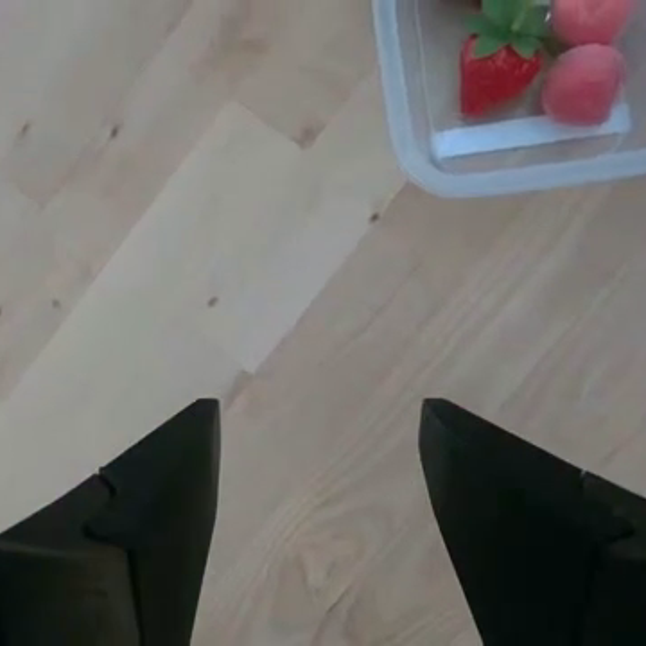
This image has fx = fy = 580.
Q: As the camera sees it, are both 'the gripper isn't left of the pink berry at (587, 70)' and 'the pink berry isn't right of the gripper' true?
A: no
Q: If the pink berry were shoved to the left across the picture, would it head toward the edge or the middle?
A: the middle
Q: Which side of the strawberry at (501, 61) do I put my fingers on to slide it farther from the gripper, left or right, in the camera view?
A: left
Q: Could the gripper sweep through the whole left half of the photo and hit the strawberry at (501, 61)?
A: no
